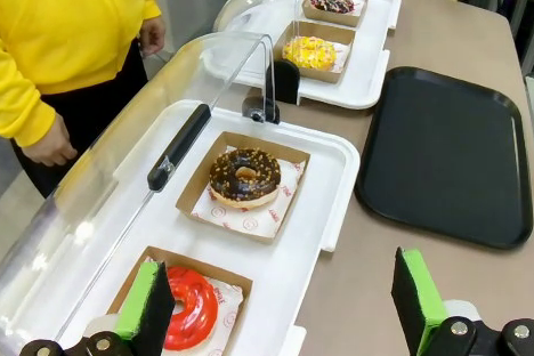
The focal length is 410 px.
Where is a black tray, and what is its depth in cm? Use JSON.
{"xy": [444, 171], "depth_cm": 55.9}
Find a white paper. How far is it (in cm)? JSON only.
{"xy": [261, 223], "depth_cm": 50.4}
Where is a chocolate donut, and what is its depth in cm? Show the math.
Location: (243, 175)
Endpoints: (210, 178), (280, 178)
Apparent span = 280 − 210 = 70 px
Real span ≈ 8.9 cm
Distance = focal length × real span / apparent span = 410 × 8.9 / 70 = 52.1 cm
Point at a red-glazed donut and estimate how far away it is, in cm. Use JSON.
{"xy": [189, 328], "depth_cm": 38.3}
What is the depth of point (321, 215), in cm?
51.0
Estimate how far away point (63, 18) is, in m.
0.60
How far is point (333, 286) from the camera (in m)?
0.45
